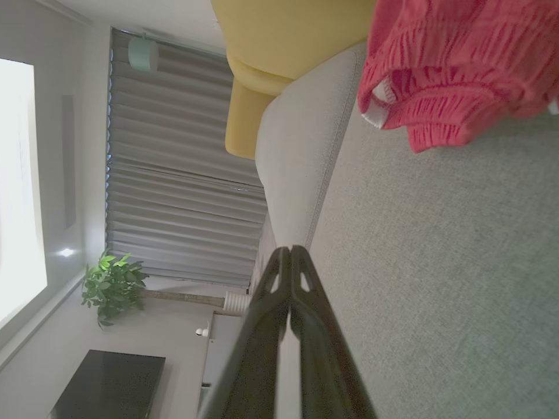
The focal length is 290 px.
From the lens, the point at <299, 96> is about 89 centimetres away.
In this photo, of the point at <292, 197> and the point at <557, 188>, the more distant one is the point at <292, 197>.
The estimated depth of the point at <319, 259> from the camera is 36 centimetres.
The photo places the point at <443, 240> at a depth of 16 centimetres.
